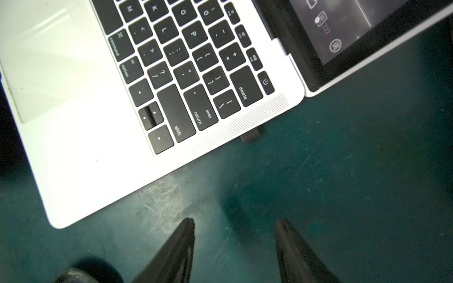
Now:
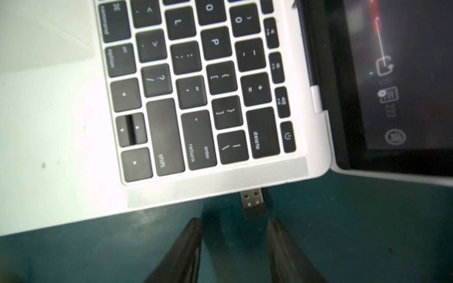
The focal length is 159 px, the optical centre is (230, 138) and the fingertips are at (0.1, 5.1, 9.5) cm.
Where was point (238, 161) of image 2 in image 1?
[233, 113]
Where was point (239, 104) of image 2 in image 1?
[223, 71]
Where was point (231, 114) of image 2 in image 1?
[219, 80]
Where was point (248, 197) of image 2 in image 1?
[247, 136]
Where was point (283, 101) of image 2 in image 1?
[254, 58]
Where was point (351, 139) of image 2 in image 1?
[312, 65]
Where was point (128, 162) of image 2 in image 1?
[154, 139]
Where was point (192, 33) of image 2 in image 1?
[176, 33]
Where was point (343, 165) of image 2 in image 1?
[314, 87]
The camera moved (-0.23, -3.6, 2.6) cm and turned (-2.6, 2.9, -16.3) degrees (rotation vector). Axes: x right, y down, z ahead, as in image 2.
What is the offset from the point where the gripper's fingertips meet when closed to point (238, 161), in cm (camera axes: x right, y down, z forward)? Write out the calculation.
In image 1: (233, 113)
Lens distortion: small
Without the rotation = (233, 113) rotated by (2.6, -2.9, 16.3) degrees = (233, 106)
Disparity in y = 106 - 161 = -55 px
Pixels from centre = 106 - 138 = -32 px
Depth = (focal length * move down - pixels from centre * move ahead) / disparity = (159 * (-3.6) - (-32) * 2.6) / (-55) = (-572.4 - (-83.2)) / (-55) = -489.2 / (-55) = 8.9 cm
Right of the camera = (x - centre x) * depth / focal length = (238 - 230) * 8.9 / 159 = 0.4 cm
Down from the camera = (y - centre y) * depth / focal length = (161 - 138) * 8.9 / 159 = 1.3 cm
Offset = (right, down, depth) - fingertips = (0.4, 1.3, 8.9) - (0.1, 5.1, 9.5) = (0.3, -3.8, -0.6) cm
Would closing now pinch that exact spot? no
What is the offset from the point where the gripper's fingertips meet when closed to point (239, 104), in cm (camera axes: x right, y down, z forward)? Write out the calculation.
In image 1: (223, 71)
Lens distortion: small
Without the rotation = (223, 71) rotated by (2.6, -2.9, 16.3) degrees = (235, 62)
Disparity in y = 62 - 104 = -42 px
Pixels from centre = 62 - 138 = -76 px
Depth = (focal length * move down - pixels from centre * move ahead) / disparity = (159 * (-3.6) - (-76) * 2.6) / (-42) = (-572.4 - (-197.6)) / (-42) = -374.8 / (-42) = 8.9 cm
Right of the camera = (x - centre x) * depth / focal length = (239 - 230) * 8.9 / 159 = 0.5 cm
Down from the camera = (y - centre y) * depth / focal length = (104 - 138) * 8.9 / 159 = -1.9 cm
Offset = (right, down, depth) - fingertips = (0.5, -1.9, 8.9) - (0.1, 5.1, 9.5) = (0.4, -7.0, -0.6) cm
Would closing now pinch that exact spot? no
